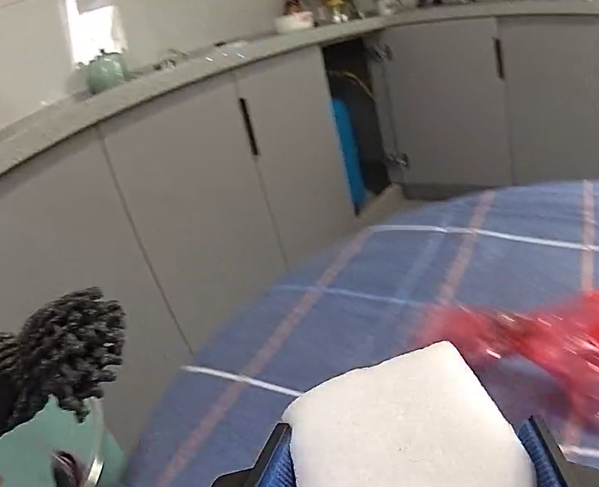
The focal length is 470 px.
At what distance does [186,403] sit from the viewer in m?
0.266

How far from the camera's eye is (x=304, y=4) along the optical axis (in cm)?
209.0

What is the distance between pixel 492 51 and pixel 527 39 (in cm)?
13.5

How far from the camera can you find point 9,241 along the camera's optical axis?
27.18 inches

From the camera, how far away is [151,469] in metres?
0.221

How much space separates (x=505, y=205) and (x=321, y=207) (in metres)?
1.084

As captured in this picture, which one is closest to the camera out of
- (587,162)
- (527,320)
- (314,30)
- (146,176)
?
(527,320)

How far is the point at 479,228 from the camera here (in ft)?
1.175

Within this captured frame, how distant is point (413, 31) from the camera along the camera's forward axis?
5.289 feet

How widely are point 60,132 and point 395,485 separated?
82.1 centimetres

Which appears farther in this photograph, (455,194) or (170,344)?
(455,194)

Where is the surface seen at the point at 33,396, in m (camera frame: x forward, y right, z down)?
(0.169, -0.115, 0.057)

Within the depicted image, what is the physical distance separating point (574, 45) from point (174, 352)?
152.1cm

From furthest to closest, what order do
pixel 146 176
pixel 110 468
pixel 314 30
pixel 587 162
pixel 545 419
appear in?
pixel 587 162 > pixel 314 30 > pixel 146 176 > pixel 110 468 > pixel 545 419

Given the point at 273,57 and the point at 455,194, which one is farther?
the point at 455,194

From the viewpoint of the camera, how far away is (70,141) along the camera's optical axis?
0.773 m

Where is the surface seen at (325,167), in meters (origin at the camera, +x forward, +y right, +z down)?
(1.454, 0.075, -0.234)

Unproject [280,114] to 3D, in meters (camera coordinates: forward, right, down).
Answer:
(1.257, -0.061, -0.349)

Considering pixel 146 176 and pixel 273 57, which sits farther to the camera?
pixel 273 57

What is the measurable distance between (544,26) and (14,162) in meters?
1.549

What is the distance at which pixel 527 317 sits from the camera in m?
0.213

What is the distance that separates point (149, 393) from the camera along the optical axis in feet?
3.098

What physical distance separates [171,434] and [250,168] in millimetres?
983
